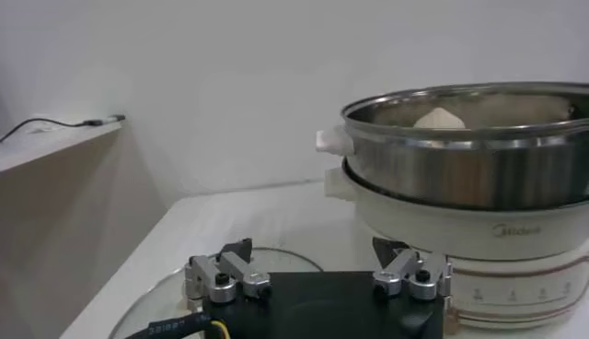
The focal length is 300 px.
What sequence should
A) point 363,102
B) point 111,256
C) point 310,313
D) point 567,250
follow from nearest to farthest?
1. point 310,313
2. point 567,250
3. point 363,102
4. point 111,256

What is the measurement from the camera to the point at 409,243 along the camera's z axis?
31.0 centimetres

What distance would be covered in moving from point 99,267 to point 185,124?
19.26 inches

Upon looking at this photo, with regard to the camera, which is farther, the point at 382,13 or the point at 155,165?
the point at 155,165

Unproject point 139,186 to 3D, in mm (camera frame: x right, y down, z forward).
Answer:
(-388, 30, 755)

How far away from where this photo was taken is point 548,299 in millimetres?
279

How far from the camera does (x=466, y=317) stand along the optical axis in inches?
11.61

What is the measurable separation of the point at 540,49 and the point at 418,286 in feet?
2.458

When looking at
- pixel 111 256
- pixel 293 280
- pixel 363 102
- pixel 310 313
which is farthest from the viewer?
pixel 111 256

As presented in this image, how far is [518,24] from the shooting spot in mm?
625

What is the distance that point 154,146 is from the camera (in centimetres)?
72.0

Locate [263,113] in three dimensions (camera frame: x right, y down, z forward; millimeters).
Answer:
(-71, -138, 693)

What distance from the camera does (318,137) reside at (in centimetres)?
37.4

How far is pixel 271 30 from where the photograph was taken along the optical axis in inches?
24.95

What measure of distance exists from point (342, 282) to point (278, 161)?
1.910 ft

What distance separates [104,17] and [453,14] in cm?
72.2

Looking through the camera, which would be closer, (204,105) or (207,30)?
(207,30)

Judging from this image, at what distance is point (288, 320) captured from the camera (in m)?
0.133

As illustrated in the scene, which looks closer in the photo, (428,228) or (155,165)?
(428,228)

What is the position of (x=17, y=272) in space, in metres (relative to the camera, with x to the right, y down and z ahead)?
(-0.770, 0.271, 0.838)

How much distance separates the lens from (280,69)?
0.661 metres

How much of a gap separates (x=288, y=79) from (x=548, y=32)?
552 millimetres

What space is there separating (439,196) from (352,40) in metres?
0.480
